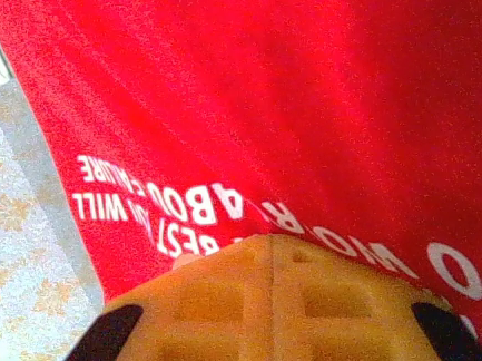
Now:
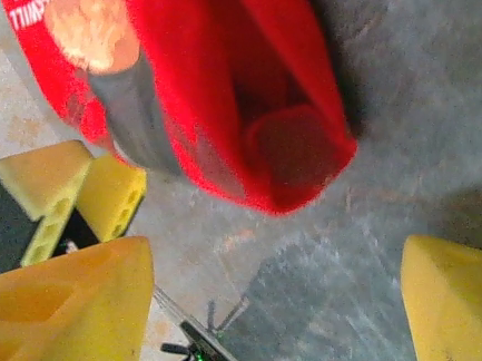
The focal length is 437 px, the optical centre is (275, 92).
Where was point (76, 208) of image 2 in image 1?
out of view
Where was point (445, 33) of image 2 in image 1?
out of view
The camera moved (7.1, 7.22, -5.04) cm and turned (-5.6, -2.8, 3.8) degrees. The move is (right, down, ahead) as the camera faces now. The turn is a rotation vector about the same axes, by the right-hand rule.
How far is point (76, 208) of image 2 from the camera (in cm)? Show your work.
Same point in image 1: out of view, so can't triangulate
Depth ≈ 26.5 cm
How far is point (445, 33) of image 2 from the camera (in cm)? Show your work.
Same point in image 1: out of view, so can't triangulate
Depth ≈ 6.7 cm
